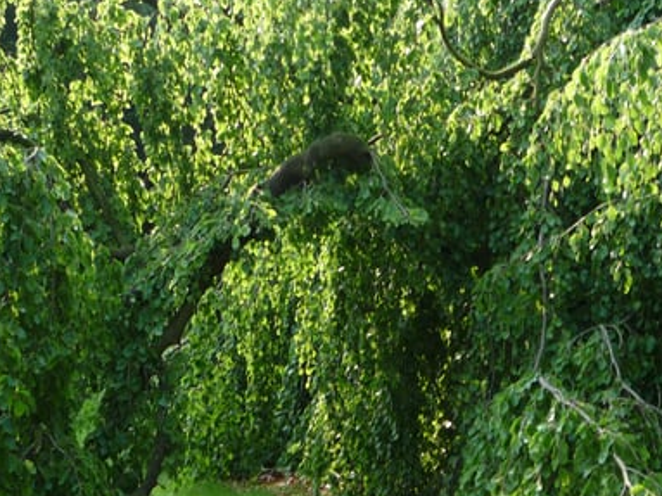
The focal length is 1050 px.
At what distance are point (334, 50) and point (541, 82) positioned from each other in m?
1.03

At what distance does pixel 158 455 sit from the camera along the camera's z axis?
16.5 ft

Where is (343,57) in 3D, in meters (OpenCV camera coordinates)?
(0.06, -0.93, 5.21)

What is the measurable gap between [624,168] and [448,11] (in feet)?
8.09

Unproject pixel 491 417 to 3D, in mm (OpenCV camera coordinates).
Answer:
(687, 723, 4439)

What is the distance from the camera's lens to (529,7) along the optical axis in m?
6.42

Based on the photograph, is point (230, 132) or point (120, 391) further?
point (230, 132)

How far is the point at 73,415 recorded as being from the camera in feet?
14.5

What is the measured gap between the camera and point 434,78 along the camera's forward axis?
17.6ft

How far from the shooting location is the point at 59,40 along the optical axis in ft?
17.6

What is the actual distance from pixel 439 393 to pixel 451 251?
1160 millimetres

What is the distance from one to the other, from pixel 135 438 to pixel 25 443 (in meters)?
0.84

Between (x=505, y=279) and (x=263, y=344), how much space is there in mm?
2024

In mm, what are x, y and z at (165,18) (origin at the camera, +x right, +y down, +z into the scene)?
(-838, -1161, 5385)

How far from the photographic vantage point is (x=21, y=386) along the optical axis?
344 centimetres

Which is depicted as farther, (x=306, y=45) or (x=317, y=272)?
(x=317, y=272)

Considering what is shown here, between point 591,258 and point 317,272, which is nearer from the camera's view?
point 591,258

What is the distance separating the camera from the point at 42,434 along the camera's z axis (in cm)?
400

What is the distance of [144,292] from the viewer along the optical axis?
4758 mm

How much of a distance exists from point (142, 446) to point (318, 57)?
2.02 meters

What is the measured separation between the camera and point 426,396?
634 centimetres
